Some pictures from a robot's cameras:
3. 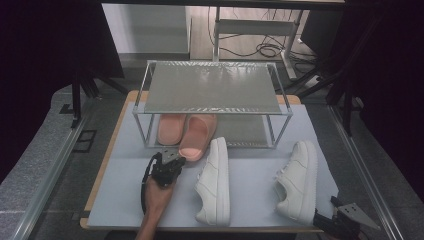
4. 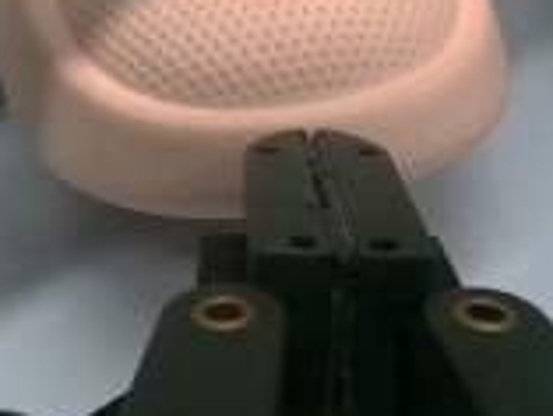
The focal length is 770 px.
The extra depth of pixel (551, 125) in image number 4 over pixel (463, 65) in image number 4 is five centimetres.
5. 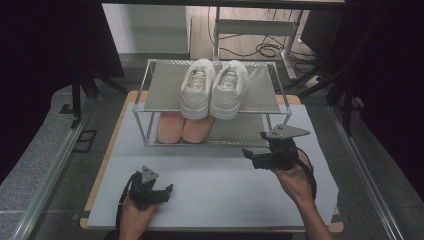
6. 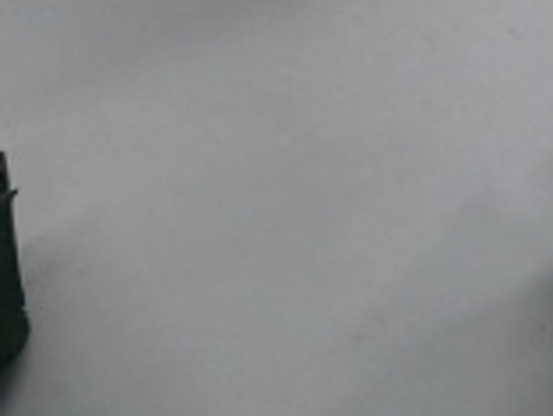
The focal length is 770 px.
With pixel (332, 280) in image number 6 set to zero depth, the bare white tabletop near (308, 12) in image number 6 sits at two centimetres.
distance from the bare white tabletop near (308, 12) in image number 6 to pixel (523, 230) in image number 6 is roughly five centimetres
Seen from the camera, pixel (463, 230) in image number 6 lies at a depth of eleven centimetres.
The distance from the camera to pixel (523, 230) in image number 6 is eleven centimetres.
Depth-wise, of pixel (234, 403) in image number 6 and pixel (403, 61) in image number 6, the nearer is pixel (234, 403) in image number 6.
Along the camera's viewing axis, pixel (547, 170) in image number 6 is twelve centimetres out.
